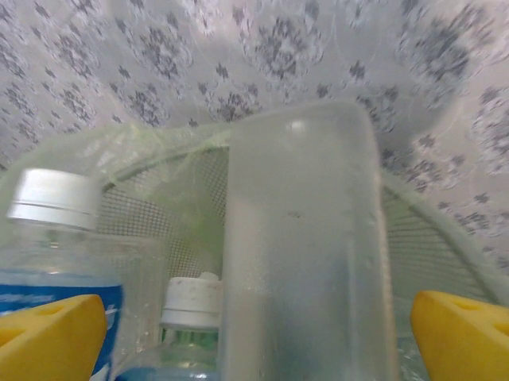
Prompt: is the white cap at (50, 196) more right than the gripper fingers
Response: No.

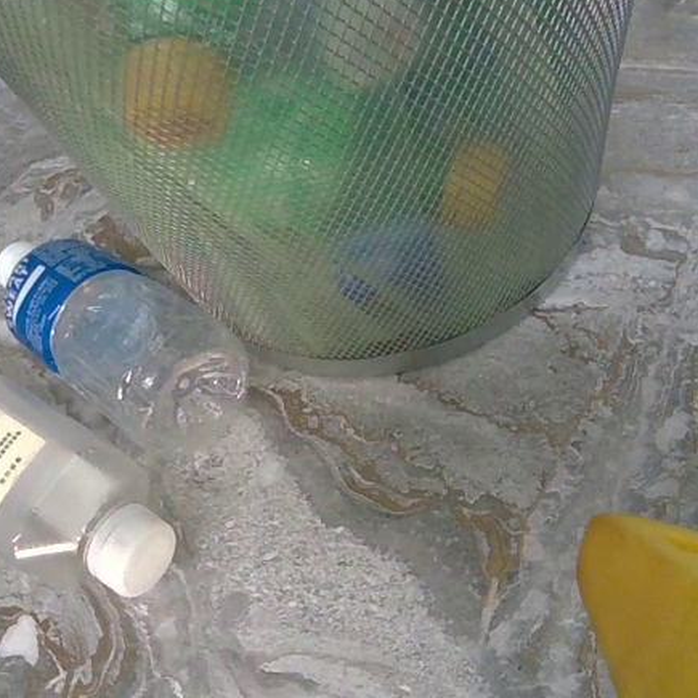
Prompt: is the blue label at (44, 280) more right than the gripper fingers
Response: No.

